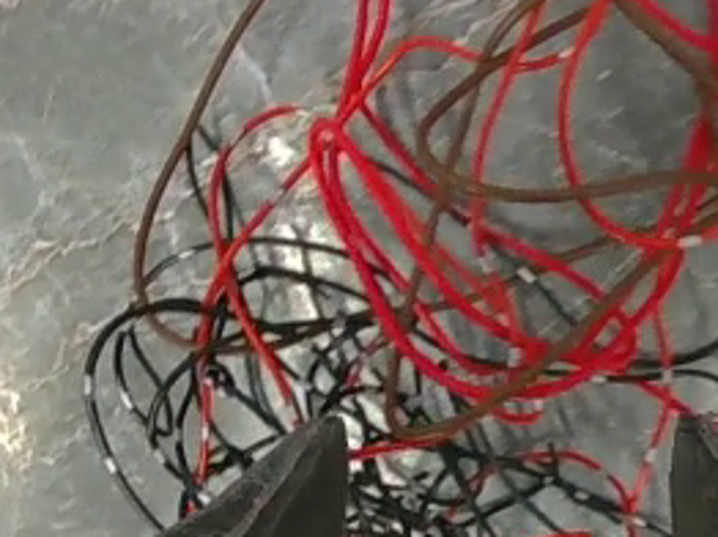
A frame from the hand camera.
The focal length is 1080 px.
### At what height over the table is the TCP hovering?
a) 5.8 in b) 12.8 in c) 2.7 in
c) 2.7 in

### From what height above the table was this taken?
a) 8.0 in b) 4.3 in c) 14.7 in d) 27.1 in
a) 8.0 in

